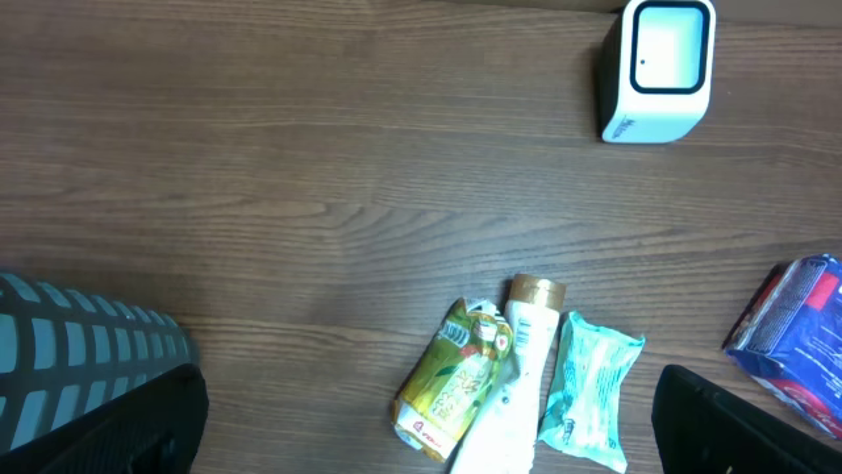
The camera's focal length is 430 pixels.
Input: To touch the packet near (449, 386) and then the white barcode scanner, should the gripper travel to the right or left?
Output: right
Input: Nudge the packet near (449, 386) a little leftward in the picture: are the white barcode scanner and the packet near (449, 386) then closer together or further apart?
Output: further apart
